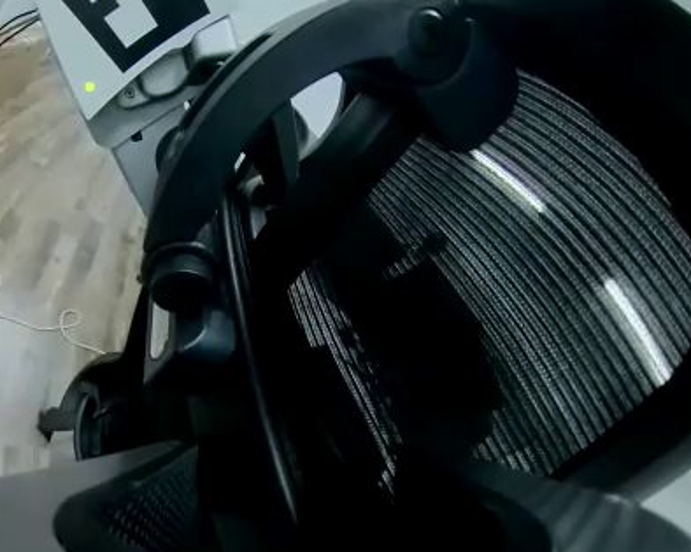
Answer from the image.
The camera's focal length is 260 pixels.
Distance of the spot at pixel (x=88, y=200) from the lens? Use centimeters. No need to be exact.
116

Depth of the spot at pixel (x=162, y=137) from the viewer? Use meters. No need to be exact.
0.14

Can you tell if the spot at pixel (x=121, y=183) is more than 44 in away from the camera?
Yes.

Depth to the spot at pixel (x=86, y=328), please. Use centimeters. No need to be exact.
81

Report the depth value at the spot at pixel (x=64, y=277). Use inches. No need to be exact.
32

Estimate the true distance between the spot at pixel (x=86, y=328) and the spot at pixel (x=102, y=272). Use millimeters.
360

